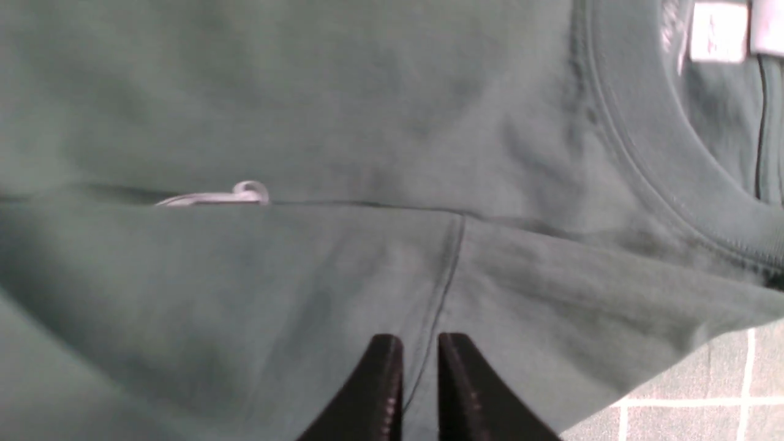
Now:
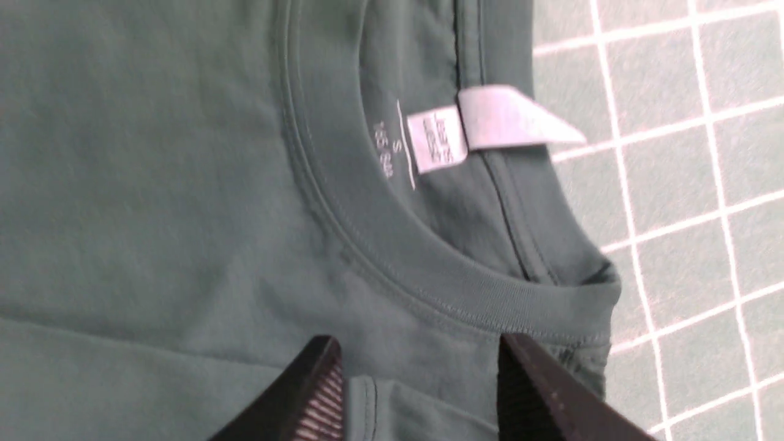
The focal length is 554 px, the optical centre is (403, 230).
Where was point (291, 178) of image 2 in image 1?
[569, 23]
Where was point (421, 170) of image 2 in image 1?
[693, 58]
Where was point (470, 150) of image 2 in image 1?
[750, 53]
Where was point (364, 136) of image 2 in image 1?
[656, 3]
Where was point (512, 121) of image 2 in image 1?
out of view
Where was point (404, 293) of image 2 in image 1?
[635, 172]
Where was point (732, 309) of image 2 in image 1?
out of view
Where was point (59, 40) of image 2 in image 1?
out of view
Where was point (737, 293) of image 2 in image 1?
out of view
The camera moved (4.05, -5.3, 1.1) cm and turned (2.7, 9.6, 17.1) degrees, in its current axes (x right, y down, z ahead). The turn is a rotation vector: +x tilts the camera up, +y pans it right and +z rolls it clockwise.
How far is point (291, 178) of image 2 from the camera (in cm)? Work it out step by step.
In image 1: (569, 23)
Lens distortion: small
Corrected for the turn = (569, 23) rotated by (-2.7, -9.6, -17.1) degrees = (411, 32)
Disparity in y = 32 - 178 = -146 px
Pixels from centre = 32 - 230 = -198 px
Depth = (focal length * move down - pixels from centre * move ahead) / disparity = (554 * (-5.3) - (-198) * 1.1) / (-146) = (-2936.2 - (-217.8)) / (-146) = -2718.4 / (-146) = 18.6 cm
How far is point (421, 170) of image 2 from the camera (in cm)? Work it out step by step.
In image 1: (693, 58)
Lens distortion: small
Corrected for the turn = (693, 58) rotated by (-2.7, -9.6, -17.1) degrees = (528, 37)
Disparity in y = 37 - 170 = -133 px
Pixels from centre = 37 - 230 = -193 px
Depth = (focal length * move down - pixels from centre * move ahead) / disparity = (554 * (-5.3) - (-193) * 1.1) / (-133) = (-2936.2 - (-212.3)) / (-133) = -2723.9 / (-133) = 20.5 cm
